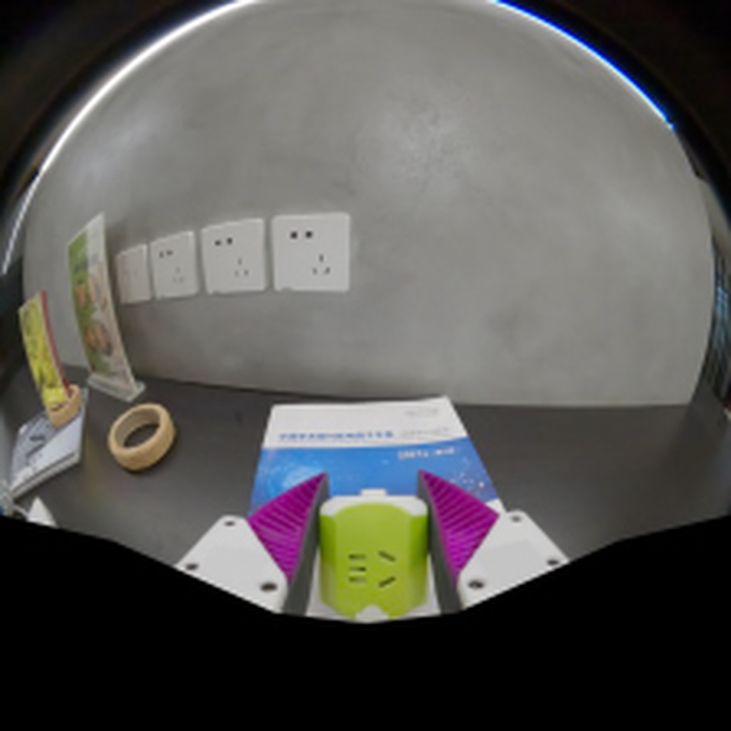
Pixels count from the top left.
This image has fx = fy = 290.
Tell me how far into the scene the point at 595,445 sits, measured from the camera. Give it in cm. Maybe 28.2cm.
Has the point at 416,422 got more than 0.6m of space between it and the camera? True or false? False
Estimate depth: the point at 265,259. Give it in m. The camera is 0.298m from the point at 265,259.
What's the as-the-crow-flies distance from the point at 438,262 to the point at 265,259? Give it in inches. That's roughly 7.7in.
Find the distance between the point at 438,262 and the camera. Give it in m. The camera is 0.290m from the point at 438,262.
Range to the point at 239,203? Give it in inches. About 10.6in.
